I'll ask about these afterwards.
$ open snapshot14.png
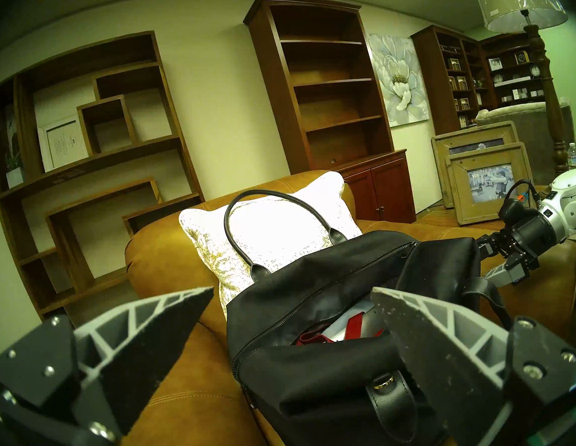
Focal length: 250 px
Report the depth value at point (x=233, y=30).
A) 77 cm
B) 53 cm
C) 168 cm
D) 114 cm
C
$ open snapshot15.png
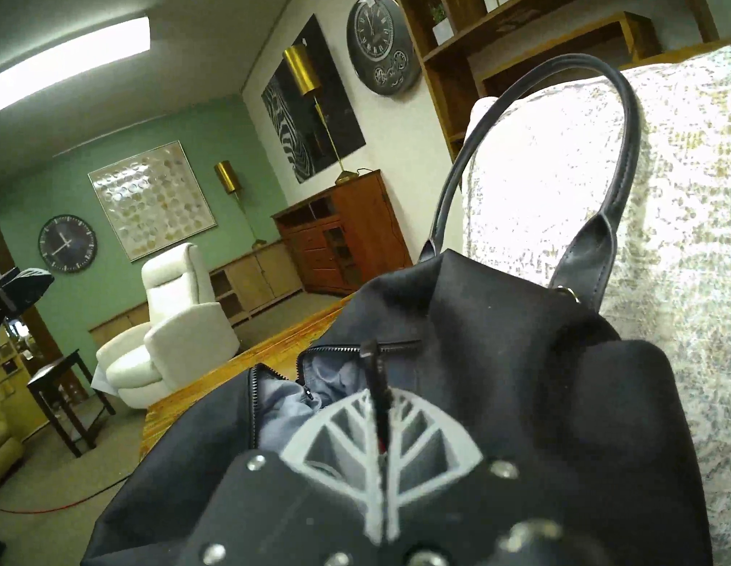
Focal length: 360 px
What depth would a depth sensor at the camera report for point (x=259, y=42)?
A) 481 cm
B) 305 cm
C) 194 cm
B
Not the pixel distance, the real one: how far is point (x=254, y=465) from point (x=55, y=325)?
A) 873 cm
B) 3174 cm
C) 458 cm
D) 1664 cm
C
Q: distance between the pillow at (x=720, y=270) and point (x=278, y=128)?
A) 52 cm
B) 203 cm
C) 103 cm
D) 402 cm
D
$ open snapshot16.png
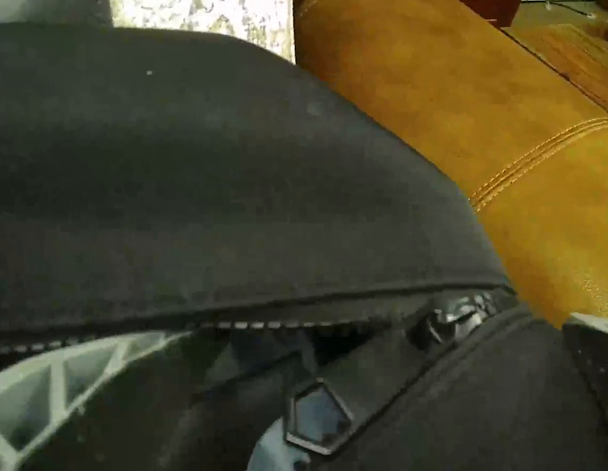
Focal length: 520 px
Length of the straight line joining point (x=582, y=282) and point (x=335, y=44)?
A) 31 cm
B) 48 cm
A
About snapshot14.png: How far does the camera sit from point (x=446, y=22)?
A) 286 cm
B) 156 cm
A
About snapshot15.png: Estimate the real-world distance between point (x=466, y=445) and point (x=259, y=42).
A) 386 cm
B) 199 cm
A
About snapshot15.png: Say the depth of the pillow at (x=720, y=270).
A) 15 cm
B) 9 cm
A
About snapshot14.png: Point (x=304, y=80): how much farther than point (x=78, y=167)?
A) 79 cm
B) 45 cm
A
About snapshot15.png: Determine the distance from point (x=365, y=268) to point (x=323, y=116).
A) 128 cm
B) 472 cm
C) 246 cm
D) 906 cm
A
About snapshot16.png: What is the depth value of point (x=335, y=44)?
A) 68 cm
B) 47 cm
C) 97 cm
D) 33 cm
B
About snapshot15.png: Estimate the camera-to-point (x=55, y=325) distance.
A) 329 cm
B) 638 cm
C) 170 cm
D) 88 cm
A
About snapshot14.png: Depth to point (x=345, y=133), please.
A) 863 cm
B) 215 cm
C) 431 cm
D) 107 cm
B
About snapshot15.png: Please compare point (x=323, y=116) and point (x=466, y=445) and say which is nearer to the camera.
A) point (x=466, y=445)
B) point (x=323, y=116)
A
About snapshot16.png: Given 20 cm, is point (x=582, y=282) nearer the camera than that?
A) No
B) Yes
A
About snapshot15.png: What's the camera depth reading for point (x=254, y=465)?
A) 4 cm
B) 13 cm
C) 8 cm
C
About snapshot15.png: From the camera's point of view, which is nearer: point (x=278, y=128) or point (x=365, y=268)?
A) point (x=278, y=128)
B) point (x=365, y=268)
B
